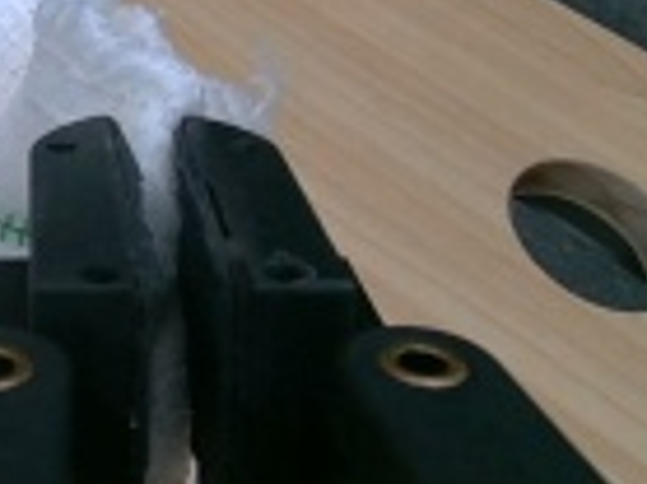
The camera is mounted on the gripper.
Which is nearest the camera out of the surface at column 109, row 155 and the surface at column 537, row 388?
the surface at column 109, row 155
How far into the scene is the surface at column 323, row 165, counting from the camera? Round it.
29 centimetres
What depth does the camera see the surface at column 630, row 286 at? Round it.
32 centimetres
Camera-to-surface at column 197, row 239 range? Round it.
9 centimetres
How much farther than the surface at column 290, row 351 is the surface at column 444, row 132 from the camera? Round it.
23 centimetres
